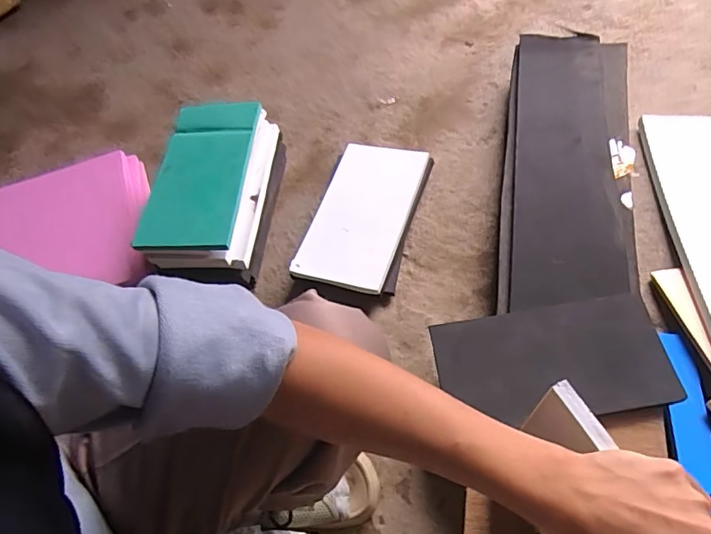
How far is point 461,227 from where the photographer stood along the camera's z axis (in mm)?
808

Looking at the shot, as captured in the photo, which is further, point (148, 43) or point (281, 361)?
point (148, 43)

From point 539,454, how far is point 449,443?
53 mm

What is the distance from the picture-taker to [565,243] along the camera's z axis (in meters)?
0.71

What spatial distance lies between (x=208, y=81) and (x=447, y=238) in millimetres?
668

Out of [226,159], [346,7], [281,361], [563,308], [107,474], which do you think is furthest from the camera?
[346,7]

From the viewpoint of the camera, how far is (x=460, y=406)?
0.29 meters

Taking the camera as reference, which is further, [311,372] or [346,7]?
[346,7]

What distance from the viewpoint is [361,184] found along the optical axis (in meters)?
0.86

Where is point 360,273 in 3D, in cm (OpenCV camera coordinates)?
(0.9, 1.0, 74.0)

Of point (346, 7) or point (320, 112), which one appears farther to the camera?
point (346, 7)

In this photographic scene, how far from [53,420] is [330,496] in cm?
43.3

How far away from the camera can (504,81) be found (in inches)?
38.29

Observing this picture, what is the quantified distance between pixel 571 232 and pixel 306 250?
413mm

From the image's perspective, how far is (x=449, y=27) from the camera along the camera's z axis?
3.594 feet

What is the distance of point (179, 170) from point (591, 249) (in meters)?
0.63

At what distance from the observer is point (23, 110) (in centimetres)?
117.6

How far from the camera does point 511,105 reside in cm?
90.3

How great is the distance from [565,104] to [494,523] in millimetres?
681

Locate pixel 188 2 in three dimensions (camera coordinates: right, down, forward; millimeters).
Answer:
(-401, -641, 1265)

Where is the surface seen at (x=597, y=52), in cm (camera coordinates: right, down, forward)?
(44.9, -39.4, 89.0)

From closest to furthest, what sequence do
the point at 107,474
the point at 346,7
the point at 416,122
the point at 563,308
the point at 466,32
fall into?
the point at 107,474, the point at 563,308, the point at 416,122, the point at 466,32, the point at 346,7

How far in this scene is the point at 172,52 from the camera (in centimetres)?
119.2
